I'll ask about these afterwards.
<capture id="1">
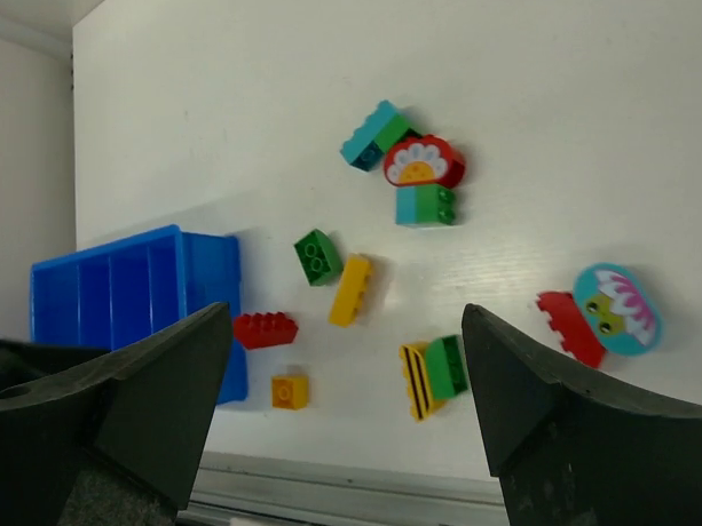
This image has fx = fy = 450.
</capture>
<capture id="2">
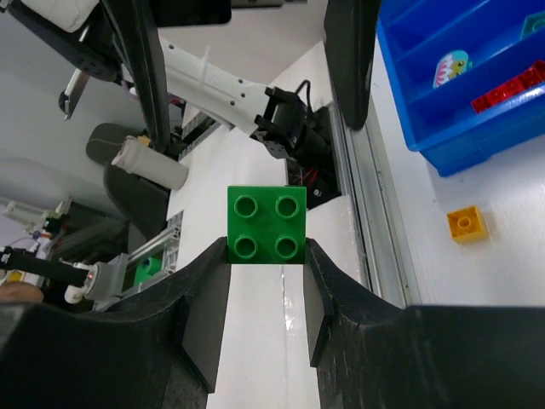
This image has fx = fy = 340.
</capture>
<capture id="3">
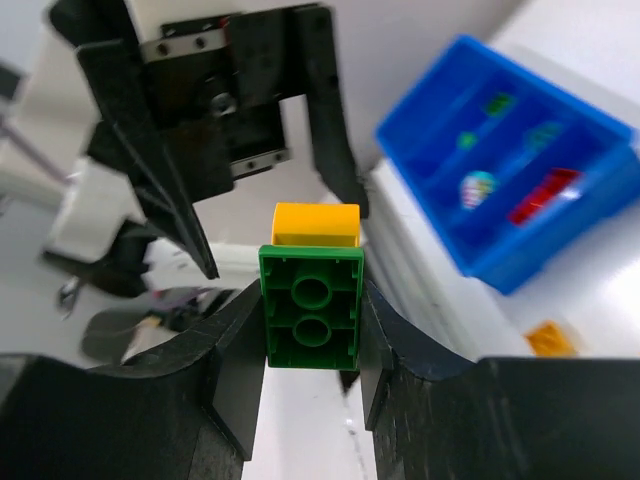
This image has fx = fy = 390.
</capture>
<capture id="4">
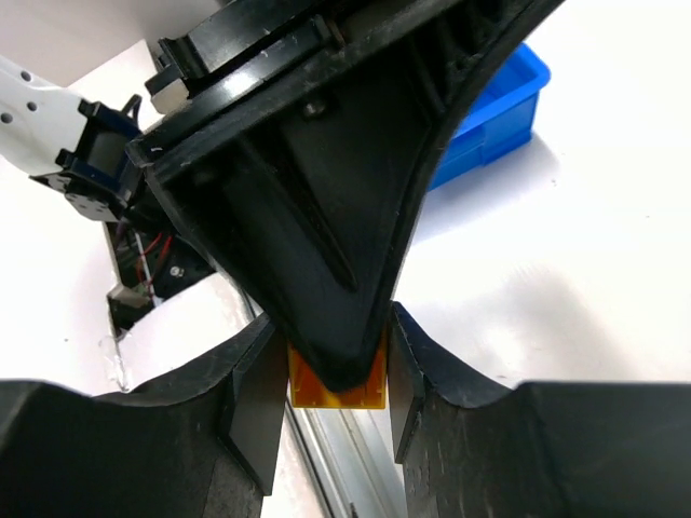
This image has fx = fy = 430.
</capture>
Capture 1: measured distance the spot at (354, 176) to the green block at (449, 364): 20.2 cm
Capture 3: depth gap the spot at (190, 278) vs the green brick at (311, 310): 37.9 cm
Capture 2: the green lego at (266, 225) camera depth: 13.1 cm
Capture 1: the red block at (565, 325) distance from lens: 30.3 cm
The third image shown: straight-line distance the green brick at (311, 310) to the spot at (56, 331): 300.2 cm
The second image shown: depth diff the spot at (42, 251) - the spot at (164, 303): 230.0 cm
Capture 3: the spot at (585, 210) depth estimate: 37.5 cm
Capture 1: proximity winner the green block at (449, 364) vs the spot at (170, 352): The spot at (170, 352)
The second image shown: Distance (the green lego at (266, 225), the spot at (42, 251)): 284.0 cm
